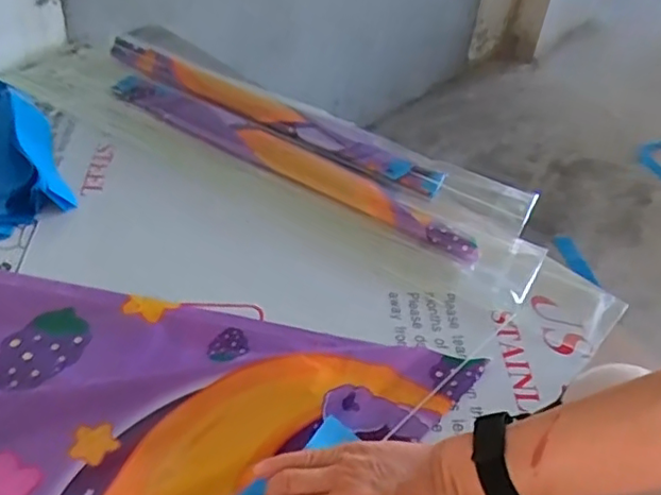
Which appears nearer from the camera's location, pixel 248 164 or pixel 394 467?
pixel 394 467

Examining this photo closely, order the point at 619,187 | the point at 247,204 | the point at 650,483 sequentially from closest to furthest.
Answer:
the point at 650,483 < the point at 247,204 < the point at 619,187

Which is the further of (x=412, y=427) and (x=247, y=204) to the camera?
(x=247, y=204)

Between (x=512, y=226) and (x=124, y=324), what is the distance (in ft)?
1.371

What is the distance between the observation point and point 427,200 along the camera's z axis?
72.2 cm

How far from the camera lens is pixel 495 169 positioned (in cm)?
151.4

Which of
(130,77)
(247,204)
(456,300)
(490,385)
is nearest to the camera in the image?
(490,385)

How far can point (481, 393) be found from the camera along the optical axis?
21.80 inches

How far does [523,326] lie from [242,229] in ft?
1.010

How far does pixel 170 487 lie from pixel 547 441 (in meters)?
0.270

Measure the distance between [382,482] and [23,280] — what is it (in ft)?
1.300

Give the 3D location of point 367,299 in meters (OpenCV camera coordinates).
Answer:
(0.037, 0.052, 0.638)

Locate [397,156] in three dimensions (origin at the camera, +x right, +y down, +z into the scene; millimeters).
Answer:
(81, -109, 764)

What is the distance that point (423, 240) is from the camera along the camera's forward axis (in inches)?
26.66

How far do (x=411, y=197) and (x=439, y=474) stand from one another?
1.194ft

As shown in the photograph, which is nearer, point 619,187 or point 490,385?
point 490,385

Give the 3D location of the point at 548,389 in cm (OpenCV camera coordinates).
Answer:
(19.6, 12.7, 57.0)

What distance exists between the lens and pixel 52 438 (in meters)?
0.496

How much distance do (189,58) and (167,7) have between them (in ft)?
3.072

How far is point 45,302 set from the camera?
590 mm

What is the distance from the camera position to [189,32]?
6.021 ft

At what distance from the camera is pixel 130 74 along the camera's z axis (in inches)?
33.94

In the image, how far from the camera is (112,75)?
861 millimetres
